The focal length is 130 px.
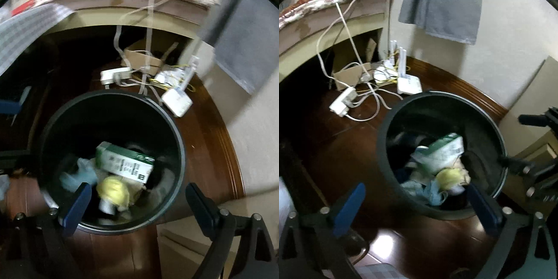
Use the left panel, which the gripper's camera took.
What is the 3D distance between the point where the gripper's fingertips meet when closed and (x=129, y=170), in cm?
16.0

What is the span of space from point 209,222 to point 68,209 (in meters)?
0.090

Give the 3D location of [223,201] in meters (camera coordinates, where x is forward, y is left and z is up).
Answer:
(0.409, -0.343, -0.243)

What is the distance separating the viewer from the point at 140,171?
0.282m

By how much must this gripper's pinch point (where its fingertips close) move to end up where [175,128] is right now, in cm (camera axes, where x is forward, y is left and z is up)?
(9.1, -6.2, 6.4)

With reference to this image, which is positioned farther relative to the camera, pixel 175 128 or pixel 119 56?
pixel 119 56

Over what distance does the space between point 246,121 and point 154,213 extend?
480 millimetres

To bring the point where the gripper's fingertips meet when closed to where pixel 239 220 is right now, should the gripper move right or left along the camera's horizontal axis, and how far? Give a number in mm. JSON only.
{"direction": "right", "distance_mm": 66}

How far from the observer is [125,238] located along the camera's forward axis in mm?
317

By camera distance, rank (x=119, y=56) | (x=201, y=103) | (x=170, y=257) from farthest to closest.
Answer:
(x=119, y=56)
(x=201, y=103)
(x=170, y=257)

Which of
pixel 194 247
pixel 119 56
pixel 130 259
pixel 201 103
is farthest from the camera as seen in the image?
pixel 119 56

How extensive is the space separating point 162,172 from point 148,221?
0.125m

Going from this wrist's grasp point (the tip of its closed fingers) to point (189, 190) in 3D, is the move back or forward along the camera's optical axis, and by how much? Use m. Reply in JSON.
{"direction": "back", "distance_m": 0.028}

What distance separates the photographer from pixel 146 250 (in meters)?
0.306

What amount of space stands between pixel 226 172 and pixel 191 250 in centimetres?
42.3

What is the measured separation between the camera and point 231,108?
17.74 inches

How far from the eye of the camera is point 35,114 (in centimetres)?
35.9

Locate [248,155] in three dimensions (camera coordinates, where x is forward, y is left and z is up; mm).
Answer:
(375, -416, -53)

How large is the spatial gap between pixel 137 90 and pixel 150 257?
66.6 cm

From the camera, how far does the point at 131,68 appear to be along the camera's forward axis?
2.022 ft

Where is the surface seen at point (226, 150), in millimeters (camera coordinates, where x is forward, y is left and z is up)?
(479, -377, -43)

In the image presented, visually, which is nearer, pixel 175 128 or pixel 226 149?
pixel 175 128

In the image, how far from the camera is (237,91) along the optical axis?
0.400 metres

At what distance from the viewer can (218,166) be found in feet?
1.569

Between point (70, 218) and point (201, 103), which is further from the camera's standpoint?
point (201, 103)

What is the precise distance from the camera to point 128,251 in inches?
11.72

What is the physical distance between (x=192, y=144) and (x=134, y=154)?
0.309 meters
